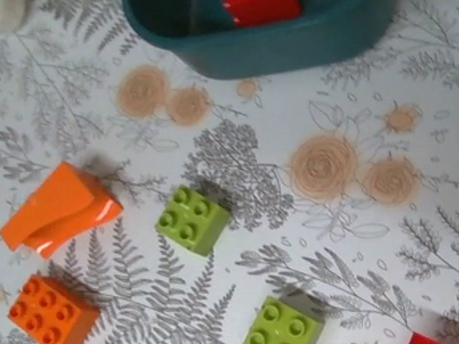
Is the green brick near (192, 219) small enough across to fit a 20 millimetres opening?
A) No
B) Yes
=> A
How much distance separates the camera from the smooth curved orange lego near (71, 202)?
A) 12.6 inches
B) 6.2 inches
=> A
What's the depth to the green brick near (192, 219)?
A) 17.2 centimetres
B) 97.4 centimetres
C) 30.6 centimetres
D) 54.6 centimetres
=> C
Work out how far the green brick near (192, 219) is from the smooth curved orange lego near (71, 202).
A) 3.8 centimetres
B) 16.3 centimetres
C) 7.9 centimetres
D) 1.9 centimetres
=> C
